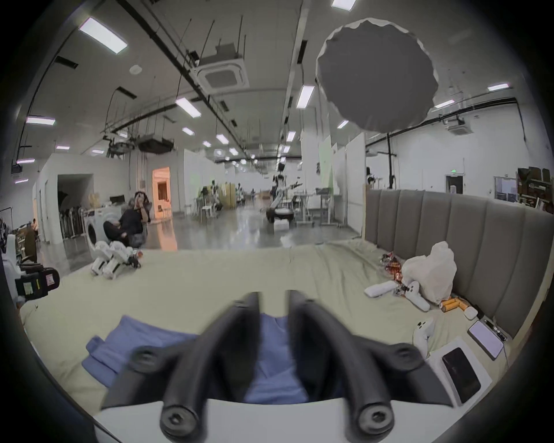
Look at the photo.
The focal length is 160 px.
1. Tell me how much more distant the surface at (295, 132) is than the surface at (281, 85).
1.86 m.
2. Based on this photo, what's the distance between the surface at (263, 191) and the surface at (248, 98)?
3.90 m.
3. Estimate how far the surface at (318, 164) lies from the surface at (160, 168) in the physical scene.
6.65 m.
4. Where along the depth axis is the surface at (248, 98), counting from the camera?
5.12 m.
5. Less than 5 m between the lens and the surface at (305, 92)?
Yep.
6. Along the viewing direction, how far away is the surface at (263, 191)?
6.82 m.
